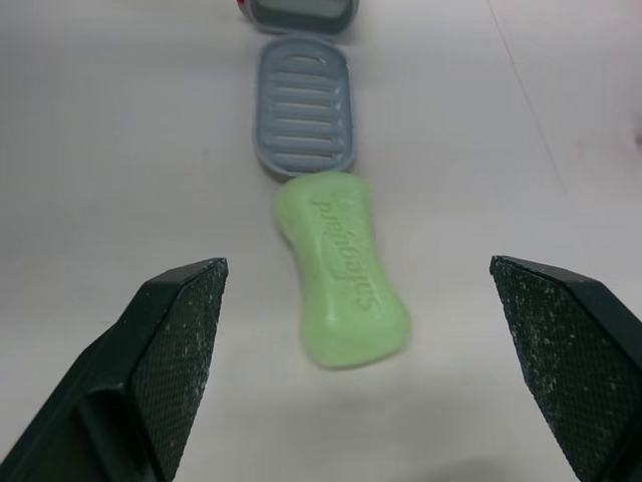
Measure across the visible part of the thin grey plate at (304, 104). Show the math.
Physical size ≈ 5.4 cm
Edges: (257, 108), (351, 101)
Apparent size = √((351 − 257)² + (108 − 101)²) = 94 px
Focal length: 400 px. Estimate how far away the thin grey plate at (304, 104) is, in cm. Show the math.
Depth = focal length × physical size / apparent size = 400 × 5.4 / 94 = 23.0 cm
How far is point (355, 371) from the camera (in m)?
0.175
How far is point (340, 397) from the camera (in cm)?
16.6
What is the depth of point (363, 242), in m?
0.175
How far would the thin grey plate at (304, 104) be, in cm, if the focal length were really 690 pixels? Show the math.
Depth = focal length × physical size / apparent size = 690 × 5.4 / 94 = 39.6 cm
